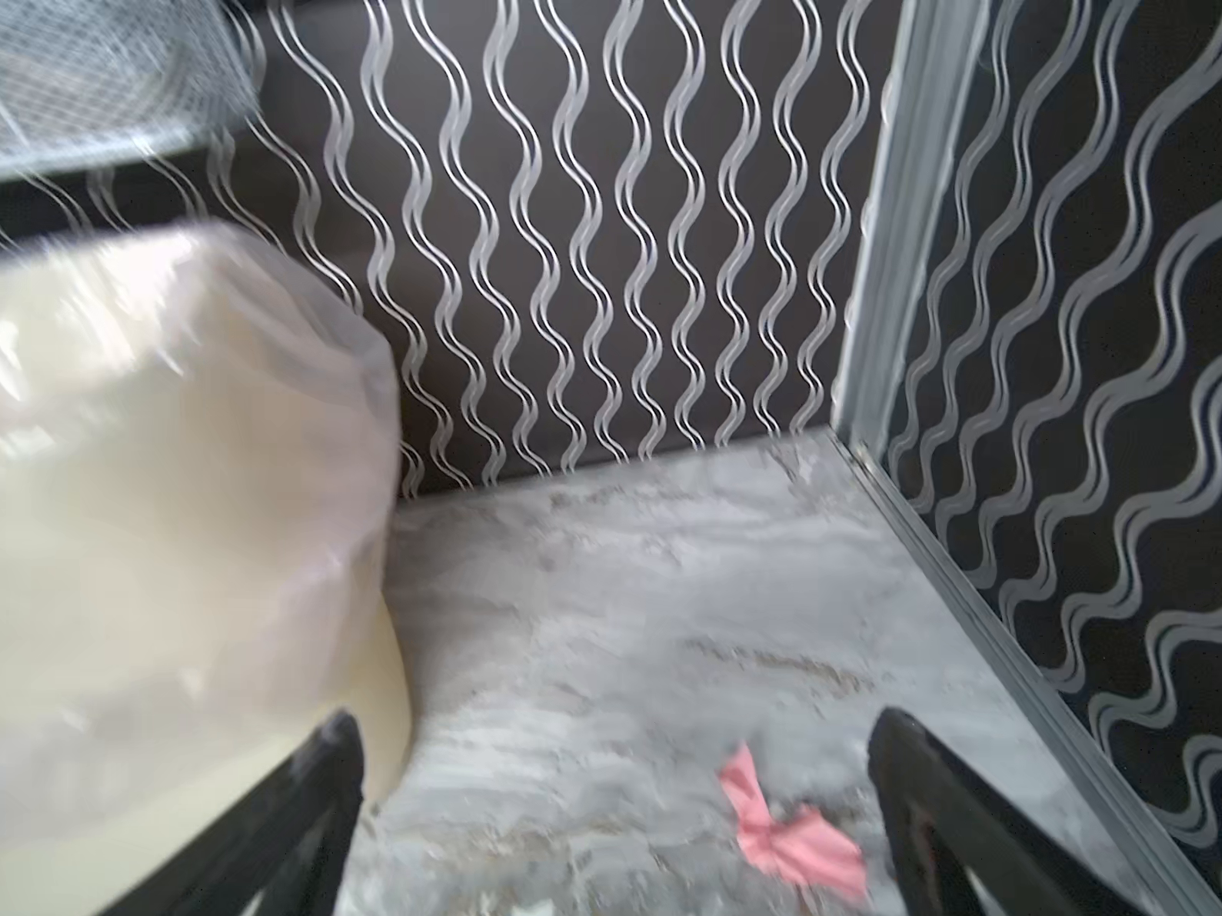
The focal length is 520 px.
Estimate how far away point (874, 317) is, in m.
0.468
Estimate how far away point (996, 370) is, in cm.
36.3
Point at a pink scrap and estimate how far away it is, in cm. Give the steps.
Location: (790, 839)
Edges: (760, 870), (816, 808)
Span in pixels = √((816 − 760)² + (870 − 808)²) = 84 px
True span ≈ 4.1 cm
Distance from the camera = focal length × true span ÷ span in pixels = 520 × 4.1 ÷ 84 = 25.4 cm
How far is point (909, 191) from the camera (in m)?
0.406
